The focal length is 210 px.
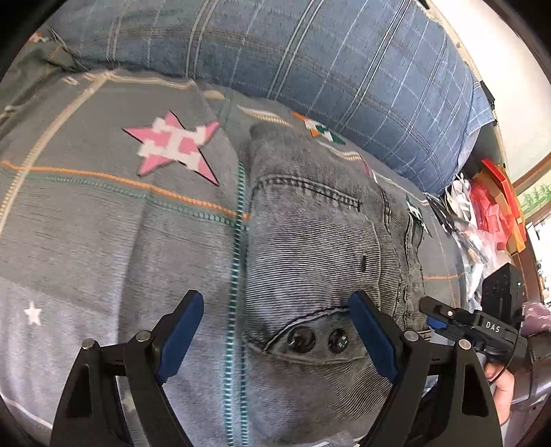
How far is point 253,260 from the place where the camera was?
124 millimetres

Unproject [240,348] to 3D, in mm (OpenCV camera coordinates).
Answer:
(-23, 75, 126)

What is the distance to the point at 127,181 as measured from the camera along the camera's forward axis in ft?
0.433

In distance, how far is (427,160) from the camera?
45.8 cm

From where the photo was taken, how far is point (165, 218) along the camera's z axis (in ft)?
0.449

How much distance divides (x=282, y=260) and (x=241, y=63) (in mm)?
337

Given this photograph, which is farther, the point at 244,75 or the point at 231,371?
the point at 244,75

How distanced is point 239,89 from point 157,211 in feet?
0.961

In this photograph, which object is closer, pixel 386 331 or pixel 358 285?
pixel 386 331

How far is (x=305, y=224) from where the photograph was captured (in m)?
0.128

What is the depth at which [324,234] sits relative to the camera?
0.424ft

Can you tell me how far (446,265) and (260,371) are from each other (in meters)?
0.471

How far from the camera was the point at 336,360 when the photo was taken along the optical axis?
4.04 inches

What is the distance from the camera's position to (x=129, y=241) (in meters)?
0.118

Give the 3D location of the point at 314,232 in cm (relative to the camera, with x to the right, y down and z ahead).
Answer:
(2.4, -0.2, 12.8)

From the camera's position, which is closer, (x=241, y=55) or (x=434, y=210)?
(x=241, y=55)

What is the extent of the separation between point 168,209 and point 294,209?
0.296ft
